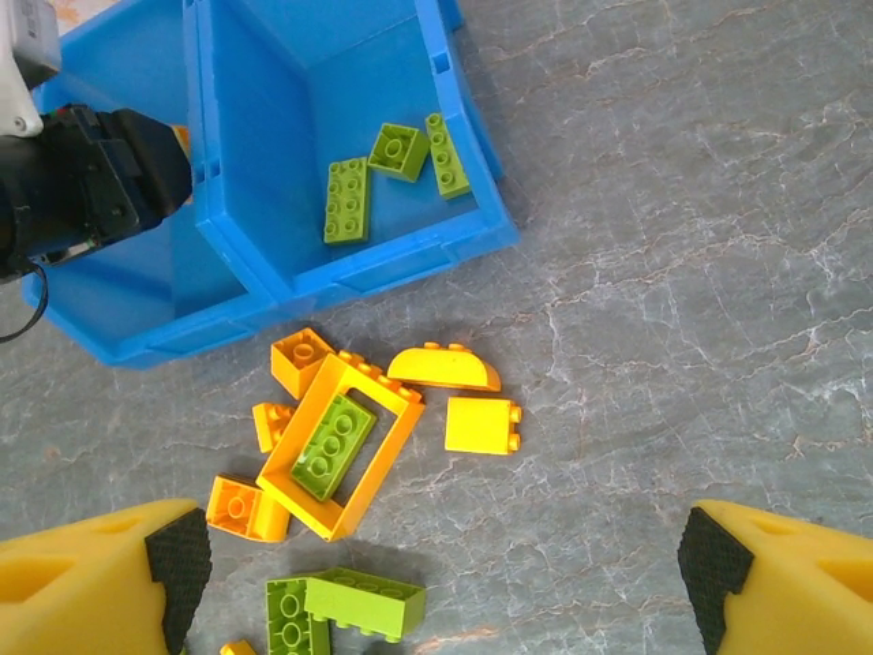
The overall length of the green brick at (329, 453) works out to 0.066 m.
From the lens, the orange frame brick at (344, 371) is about 0.349 m away.
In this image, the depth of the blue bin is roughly 0.393 m.
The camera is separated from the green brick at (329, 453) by 0.350 m.
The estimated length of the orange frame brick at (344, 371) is 0.102 m.
